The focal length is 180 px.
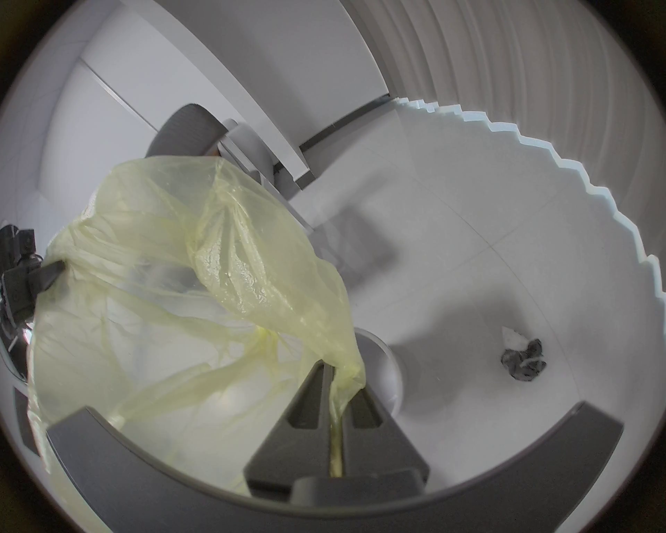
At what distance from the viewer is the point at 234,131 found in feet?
3.42

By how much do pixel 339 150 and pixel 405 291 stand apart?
1.26 meters

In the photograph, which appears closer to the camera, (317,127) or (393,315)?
(393,315)

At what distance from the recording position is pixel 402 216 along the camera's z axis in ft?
2.28

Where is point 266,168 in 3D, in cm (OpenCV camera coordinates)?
(-53.8, -80.4, 130.9)

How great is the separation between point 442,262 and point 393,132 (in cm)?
108.6

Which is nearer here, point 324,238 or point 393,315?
point 393,315

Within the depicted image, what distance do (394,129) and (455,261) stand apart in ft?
3.71

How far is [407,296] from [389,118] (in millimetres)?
1515

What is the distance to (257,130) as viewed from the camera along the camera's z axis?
87.1 cm

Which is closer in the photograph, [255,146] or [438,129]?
[438,129]

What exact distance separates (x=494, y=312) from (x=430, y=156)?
80.2 centimetres

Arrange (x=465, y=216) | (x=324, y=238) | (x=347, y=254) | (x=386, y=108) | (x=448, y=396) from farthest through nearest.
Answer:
(x=386, y=108), (x=324, y=238), (x=347, y=254), (x=465, y=216), (x=448, y=396)

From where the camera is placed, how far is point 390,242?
67.1cm

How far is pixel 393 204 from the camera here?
749 millimetres

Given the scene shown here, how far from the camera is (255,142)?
1298 millimetres

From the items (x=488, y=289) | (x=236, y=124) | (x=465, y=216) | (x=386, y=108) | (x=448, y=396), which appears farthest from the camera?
(x=386, y=108)

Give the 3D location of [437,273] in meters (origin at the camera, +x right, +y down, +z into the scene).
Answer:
(0.334, 0.019, 0.526)

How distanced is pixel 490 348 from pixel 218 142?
3.492 ft

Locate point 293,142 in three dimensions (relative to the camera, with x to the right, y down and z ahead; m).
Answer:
(-0.305, -0.964, 1.213)

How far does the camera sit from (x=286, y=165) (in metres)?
1.09

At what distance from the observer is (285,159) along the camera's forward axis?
105.8 centimetres

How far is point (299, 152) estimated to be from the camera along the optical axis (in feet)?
4.03
